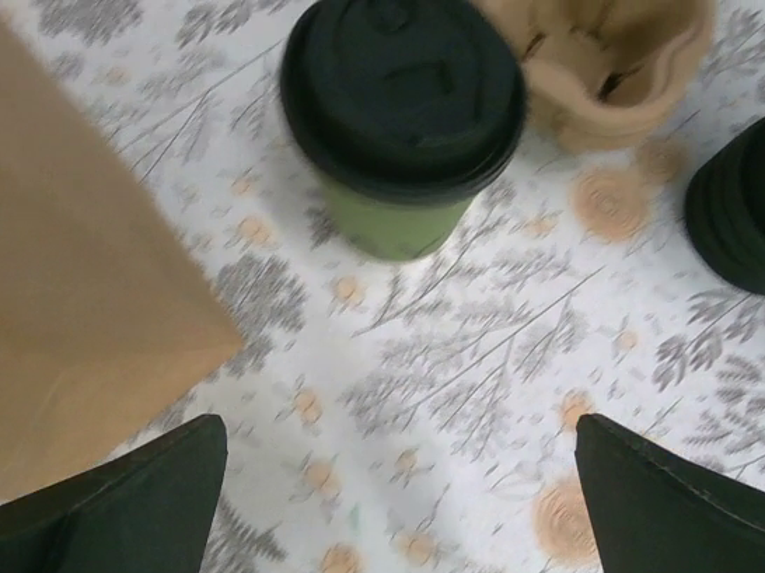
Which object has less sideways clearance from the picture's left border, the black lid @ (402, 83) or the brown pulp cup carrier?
The black lid

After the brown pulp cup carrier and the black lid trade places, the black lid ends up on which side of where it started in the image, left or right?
Right

